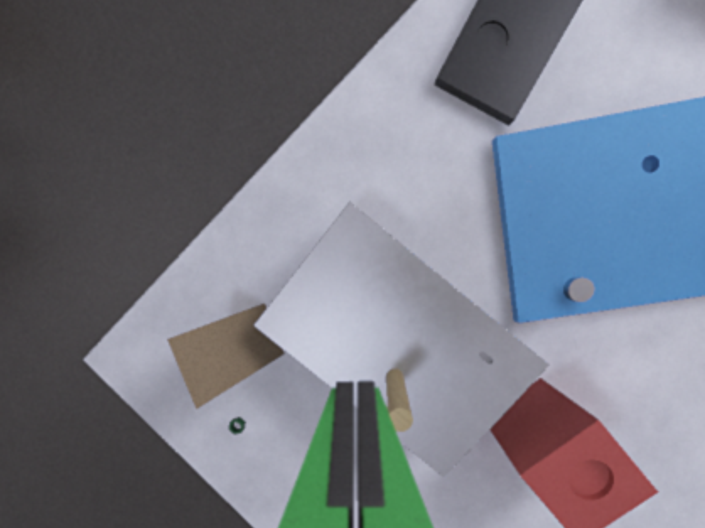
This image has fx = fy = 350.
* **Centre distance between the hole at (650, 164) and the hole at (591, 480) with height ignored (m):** 0.220
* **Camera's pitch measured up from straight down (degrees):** 4
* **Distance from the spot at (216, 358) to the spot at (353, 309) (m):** 0.102
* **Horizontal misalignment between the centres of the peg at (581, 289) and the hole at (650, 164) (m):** 0.105
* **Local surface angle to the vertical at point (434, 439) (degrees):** 90
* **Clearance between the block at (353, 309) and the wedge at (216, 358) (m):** 0.007
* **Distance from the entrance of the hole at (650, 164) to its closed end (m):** 0.007
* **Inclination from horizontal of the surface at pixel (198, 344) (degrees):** 69
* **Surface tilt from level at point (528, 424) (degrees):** 90
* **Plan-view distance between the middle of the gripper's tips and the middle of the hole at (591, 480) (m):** 0.171
